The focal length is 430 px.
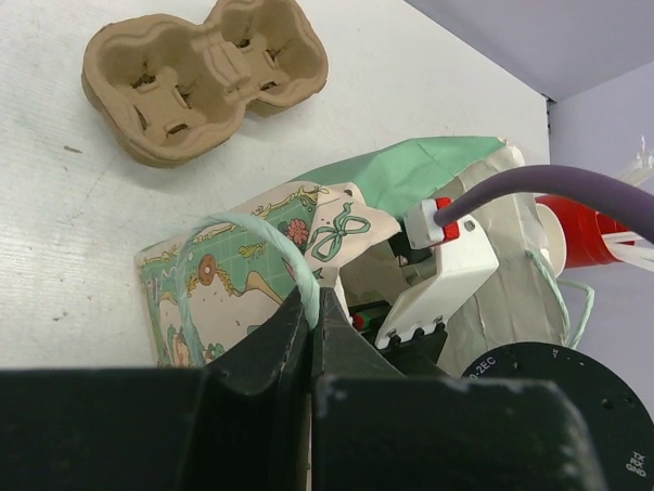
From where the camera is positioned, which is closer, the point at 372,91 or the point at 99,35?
the point at 99,35

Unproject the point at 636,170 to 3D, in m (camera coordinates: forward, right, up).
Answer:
(0.498, 0.368, 0.089)

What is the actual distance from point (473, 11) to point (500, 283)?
0.556 m

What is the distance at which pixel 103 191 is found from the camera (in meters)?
0.344

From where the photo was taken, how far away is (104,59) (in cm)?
29.9

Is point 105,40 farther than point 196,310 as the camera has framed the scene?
Yes

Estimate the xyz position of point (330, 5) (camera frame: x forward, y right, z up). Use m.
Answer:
(0.519, 0.004, 0.294)

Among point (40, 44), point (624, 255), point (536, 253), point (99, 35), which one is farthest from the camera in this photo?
point (624, 255)

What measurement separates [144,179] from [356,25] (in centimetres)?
34.3

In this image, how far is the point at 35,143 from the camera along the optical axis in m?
0.322

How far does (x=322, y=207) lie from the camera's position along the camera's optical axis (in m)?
0.169

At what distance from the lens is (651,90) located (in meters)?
0.695

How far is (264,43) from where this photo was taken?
41.6 centimetres

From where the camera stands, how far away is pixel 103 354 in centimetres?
32.4

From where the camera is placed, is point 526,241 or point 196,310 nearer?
point 196,310

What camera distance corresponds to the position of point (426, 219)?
19.1 centimetres

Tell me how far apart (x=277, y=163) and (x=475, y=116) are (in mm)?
370

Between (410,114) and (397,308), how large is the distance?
0.417 meters

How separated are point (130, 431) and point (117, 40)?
341 millimetres

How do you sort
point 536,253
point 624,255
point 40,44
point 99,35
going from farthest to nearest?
1. point 624,255
2. point 40,44
3. point 99,35
4. point 536,253

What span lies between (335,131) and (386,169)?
11.94 inches

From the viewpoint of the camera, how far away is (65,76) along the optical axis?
342 mm

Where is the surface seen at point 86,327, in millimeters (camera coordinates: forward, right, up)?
(321, -182, -62)
